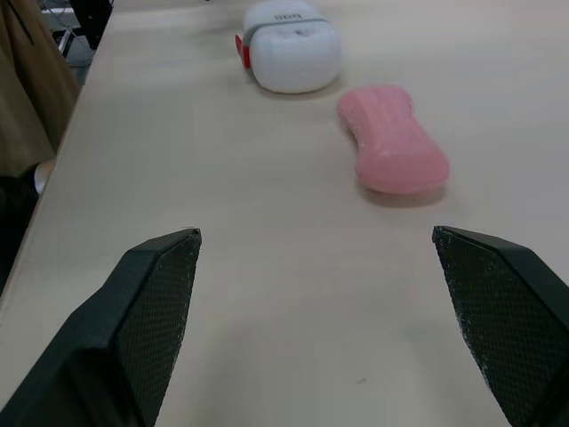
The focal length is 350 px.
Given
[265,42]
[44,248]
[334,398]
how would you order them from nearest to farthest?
[334,398] → [44,248] → [265,42]

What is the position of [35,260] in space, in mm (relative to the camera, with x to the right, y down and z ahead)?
(-115, 21, 157)

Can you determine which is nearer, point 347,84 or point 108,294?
point 108,294

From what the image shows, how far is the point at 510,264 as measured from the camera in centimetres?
6.9

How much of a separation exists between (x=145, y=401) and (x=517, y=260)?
0.258ft

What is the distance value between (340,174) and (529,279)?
0.423 ft

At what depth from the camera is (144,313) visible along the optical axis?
2.52 inches

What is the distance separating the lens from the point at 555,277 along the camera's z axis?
0.217 ft

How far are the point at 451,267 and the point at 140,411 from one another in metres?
0.082

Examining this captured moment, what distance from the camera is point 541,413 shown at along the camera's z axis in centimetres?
6.3

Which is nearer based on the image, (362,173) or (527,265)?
(527,265)

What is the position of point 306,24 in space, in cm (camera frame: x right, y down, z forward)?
(1.3, -13.1, 23.8)

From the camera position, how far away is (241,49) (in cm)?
25.9

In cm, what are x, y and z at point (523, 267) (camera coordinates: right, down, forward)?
(4.7, 1.1, 6.9)

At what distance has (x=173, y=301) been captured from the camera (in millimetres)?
79

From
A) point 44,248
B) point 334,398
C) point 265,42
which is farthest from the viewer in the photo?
point 265,42

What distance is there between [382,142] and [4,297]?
0.179 meters

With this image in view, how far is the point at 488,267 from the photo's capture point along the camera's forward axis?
7.6 centimetres

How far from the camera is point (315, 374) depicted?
10.6 cm

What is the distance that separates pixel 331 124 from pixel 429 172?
0.082m

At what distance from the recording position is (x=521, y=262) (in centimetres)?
7.0

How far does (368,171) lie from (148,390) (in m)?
0.127

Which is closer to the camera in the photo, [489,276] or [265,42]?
[489,276]
